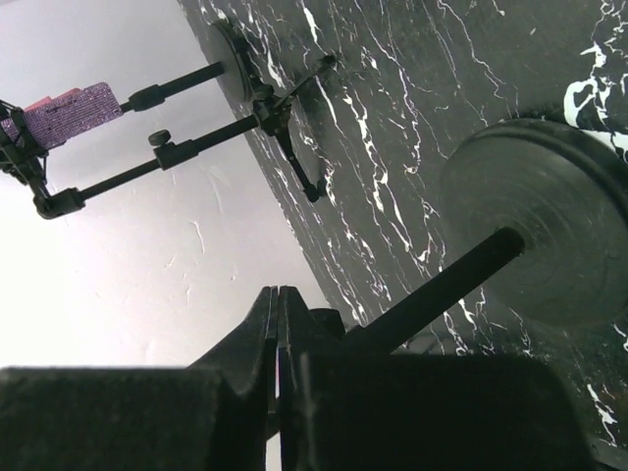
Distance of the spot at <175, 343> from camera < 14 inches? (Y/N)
N
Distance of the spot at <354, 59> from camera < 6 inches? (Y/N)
N
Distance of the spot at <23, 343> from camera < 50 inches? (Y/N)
Y
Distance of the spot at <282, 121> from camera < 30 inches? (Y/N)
Y
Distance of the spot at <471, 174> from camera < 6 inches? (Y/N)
N
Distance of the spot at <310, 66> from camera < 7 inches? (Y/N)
N
